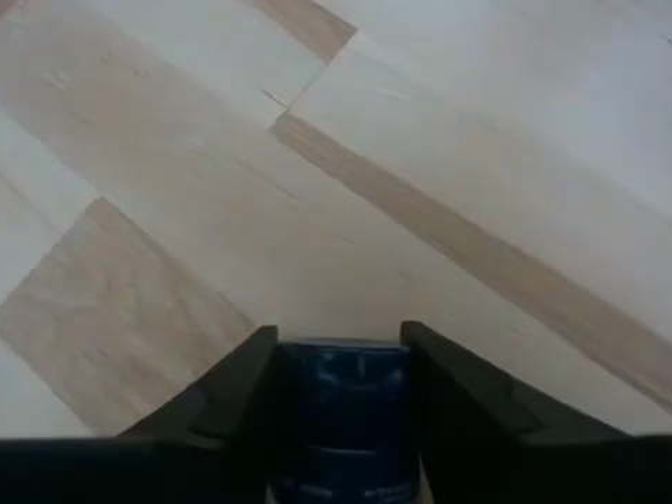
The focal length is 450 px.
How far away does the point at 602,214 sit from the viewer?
0.126m

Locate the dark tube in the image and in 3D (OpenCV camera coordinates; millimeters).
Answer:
[343, 412], at (1, 32, 91)

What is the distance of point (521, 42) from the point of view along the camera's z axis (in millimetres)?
141

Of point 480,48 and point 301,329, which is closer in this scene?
point 301,329

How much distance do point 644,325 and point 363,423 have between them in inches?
3.08

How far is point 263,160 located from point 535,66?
85 mm

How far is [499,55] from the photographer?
0.140 m

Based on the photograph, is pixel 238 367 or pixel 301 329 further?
pixel 301 329

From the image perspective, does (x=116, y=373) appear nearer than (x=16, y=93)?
Yes

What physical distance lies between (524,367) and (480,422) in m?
0.055

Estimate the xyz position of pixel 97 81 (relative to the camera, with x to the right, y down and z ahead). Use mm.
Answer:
(-77, -55, 141)

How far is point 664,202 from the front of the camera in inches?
4.99

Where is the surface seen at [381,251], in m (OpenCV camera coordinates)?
(0.012, 0.000, 0.124)

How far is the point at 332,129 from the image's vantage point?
0.135 m

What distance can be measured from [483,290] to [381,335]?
0.096ft

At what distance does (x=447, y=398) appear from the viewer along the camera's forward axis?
0.079 metres

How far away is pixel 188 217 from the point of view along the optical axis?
0.420 ft

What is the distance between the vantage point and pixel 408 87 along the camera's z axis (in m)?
0.138
